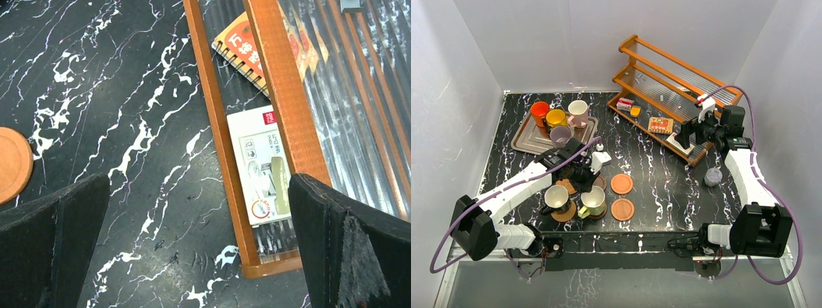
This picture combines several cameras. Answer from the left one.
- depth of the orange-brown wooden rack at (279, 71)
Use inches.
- about 7.3in
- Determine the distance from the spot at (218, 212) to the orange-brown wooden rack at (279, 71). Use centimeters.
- about 18.7cm
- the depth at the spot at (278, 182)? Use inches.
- about 11.4in
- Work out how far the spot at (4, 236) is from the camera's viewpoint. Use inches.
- about 2.9in
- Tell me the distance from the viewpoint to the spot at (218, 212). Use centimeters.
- about 33.1cm
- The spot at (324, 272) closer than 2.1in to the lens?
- no
